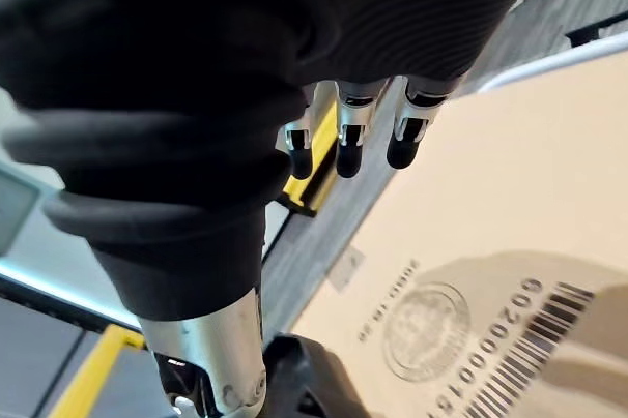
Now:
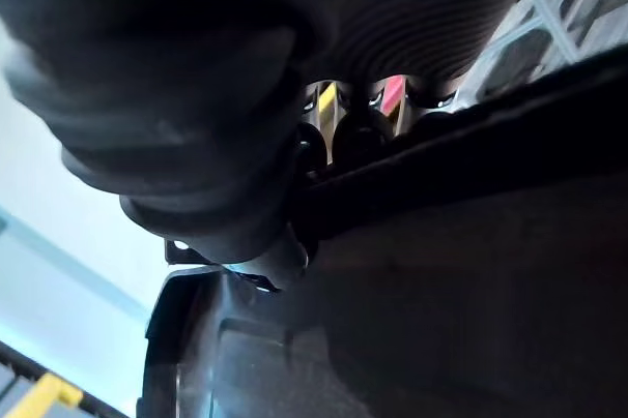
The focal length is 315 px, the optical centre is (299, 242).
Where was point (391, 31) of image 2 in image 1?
on the gripper
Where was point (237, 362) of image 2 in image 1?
hidden
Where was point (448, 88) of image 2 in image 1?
on the gripper
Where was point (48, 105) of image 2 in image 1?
on the gripper
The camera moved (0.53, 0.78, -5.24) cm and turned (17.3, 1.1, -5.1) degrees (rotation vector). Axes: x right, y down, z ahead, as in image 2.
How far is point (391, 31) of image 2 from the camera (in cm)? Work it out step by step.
In image 1: it moves with the camera, so can't triangulate
Depth by eye ~ 6.2 cm
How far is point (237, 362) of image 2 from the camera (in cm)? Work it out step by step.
In image 1: hidden, so can't triangulate
Depth by eye ~ 14.5 cm
